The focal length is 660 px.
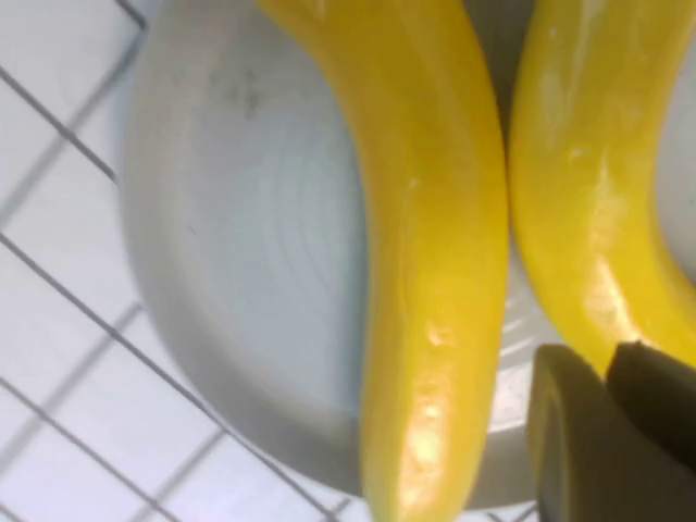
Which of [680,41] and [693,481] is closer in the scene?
[693,481]

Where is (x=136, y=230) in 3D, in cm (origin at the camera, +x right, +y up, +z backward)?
(-6.1, 1.3, -19.2)

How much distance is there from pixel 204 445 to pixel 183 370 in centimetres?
3.8

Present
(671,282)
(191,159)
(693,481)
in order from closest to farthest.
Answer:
(693,481) → (671,282) → (191,159)

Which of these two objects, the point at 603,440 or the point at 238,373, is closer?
the point at 603,440

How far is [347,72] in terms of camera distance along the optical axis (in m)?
0.160

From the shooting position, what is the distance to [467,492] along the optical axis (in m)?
0.191

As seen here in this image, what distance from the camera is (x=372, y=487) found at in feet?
0.626

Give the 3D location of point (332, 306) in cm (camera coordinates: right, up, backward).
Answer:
(-0.4, -1.0, -21.2)

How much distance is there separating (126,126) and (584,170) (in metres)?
0.120

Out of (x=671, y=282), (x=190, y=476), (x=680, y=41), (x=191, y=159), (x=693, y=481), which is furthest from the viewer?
(x=190, y=476)

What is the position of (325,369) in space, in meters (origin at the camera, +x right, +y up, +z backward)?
(-0.007, -0.031, -0.218)

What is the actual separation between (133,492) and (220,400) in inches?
2.21

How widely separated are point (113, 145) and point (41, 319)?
63 mm

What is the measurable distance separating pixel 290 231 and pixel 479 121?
70 millimetres

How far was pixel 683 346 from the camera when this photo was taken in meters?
0.176

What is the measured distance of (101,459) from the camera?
0.230 metres

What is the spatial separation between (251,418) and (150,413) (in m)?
0.039

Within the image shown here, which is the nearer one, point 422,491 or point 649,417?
point 649,417

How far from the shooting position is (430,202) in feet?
0.536

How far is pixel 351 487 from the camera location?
8.50 inches

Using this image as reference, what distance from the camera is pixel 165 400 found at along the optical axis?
0.735ft

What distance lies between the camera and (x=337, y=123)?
196 millimetres
